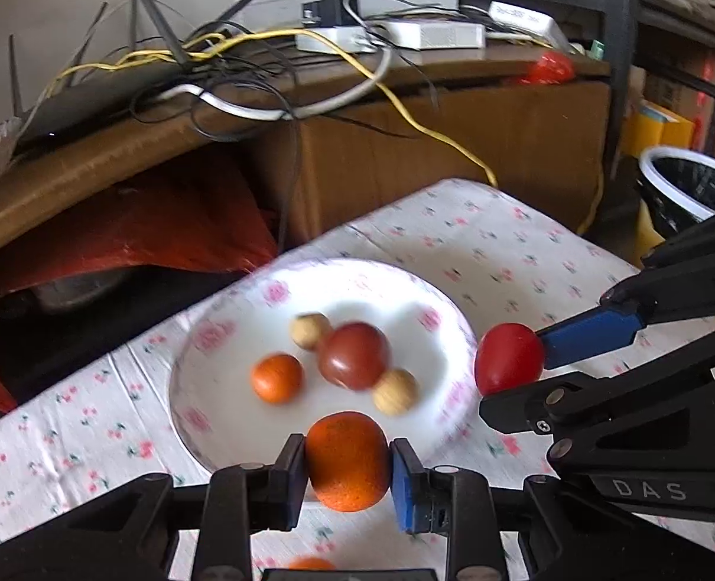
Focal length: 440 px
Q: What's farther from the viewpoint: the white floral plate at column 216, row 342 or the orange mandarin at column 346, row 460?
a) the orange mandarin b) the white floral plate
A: b) the white floral plate
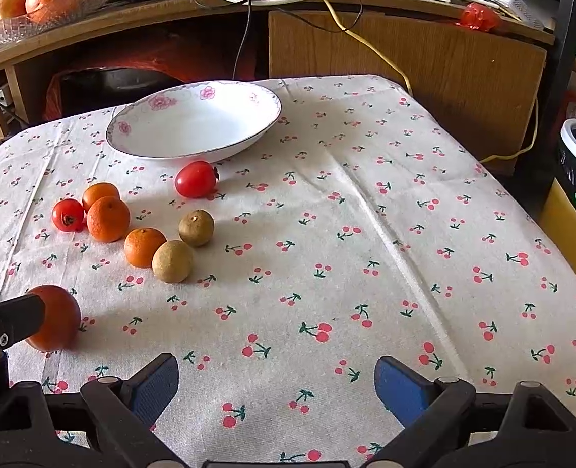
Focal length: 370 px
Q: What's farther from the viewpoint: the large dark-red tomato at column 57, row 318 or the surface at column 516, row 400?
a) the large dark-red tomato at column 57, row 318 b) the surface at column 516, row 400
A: a) the large dark-red tomato at column 57, row 318
